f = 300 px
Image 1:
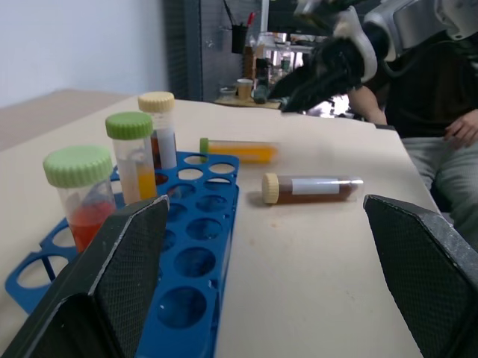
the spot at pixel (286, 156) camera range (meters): 0.446
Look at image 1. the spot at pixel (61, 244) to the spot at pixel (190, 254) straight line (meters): 0.105
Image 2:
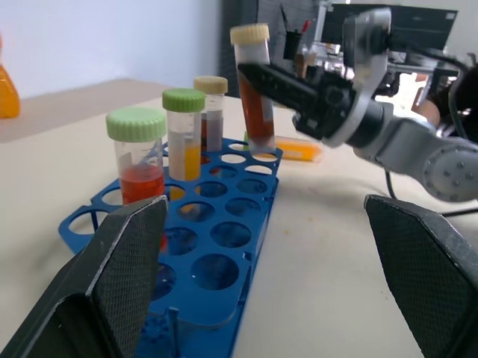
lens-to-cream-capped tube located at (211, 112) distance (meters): 0.297
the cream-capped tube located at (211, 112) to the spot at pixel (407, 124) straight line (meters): 0.184
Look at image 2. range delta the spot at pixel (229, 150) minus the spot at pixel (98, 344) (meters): 0.263
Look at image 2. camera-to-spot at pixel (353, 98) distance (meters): 0.254
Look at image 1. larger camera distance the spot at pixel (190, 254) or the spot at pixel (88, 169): spot at pixel (190, 254)
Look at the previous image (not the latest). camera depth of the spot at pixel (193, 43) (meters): 1.069
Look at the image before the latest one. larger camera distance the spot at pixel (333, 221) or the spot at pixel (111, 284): spot at pixel (333, 221)
